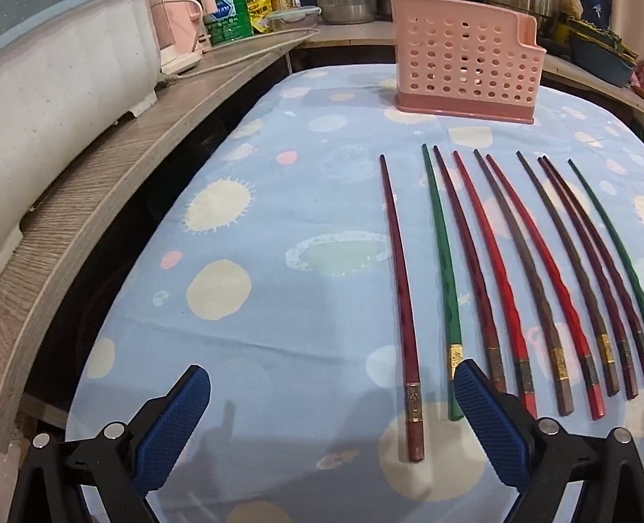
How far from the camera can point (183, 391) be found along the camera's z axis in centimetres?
8.8

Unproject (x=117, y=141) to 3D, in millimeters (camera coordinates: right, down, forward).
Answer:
(-224, -134, 260)

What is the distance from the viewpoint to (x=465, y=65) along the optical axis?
0.850 feet

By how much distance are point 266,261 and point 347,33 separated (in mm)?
664

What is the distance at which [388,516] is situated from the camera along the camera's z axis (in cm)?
10.0

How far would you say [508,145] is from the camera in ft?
0.85

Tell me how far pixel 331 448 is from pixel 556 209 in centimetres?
24.6

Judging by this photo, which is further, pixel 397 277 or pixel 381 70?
pixel 381 70

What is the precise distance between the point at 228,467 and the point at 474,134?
35.3 cm

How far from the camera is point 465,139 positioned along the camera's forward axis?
0.27 meters

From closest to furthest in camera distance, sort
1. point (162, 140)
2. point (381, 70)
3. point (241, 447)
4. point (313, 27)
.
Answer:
point (241, 447), point (162, 140), point (381, 70), point (313, 27)

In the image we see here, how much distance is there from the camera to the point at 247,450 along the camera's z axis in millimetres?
128

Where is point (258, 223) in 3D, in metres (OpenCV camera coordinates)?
(-0.048, -0.029, 0.229)

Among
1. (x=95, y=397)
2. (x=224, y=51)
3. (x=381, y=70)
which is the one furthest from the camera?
(x=224, y=51)

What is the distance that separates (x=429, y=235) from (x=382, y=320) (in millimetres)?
72

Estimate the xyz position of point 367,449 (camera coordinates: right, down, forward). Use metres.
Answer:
(0.021, 0.089, 0.123)

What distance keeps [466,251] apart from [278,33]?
25.63 inches

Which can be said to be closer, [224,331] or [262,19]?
[224,331]

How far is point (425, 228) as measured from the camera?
20.3 cm

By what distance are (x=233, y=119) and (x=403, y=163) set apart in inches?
11.43

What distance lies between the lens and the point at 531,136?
269 millimetres

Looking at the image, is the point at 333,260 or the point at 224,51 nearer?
the point at 333,260

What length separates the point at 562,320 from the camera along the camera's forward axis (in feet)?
0.47
